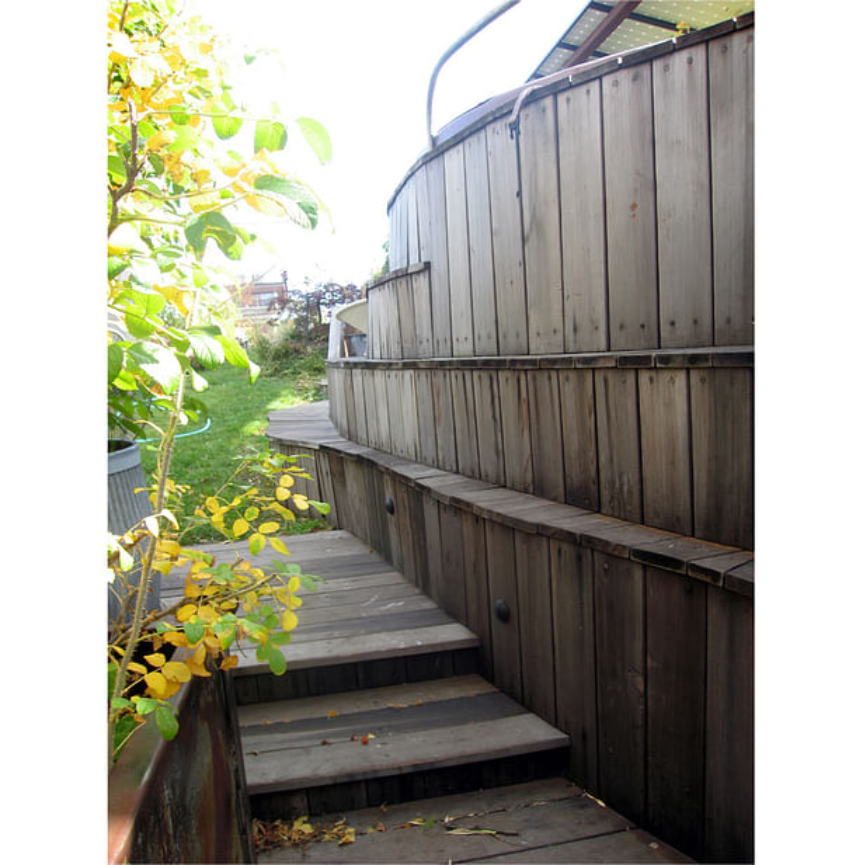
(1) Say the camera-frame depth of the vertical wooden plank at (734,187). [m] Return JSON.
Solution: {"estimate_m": 2.66}
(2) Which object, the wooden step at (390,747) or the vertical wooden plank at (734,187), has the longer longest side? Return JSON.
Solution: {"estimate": "wooden step"}
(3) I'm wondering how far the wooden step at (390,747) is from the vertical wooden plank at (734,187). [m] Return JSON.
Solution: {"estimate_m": 1.74}
